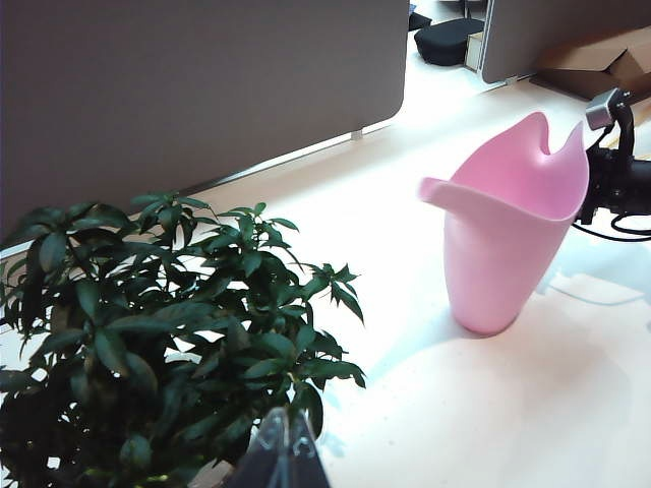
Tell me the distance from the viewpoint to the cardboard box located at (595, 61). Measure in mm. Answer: roughly 936 mm
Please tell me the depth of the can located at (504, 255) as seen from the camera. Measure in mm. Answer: roughly 433 mm
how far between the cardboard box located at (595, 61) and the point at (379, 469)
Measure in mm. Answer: roughly 905 mm
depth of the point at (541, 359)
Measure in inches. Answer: roughly 20.6 in
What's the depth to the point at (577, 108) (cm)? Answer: roughly 94.2 cm
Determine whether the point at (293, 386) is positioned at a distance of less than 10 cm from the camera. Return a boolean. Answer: false
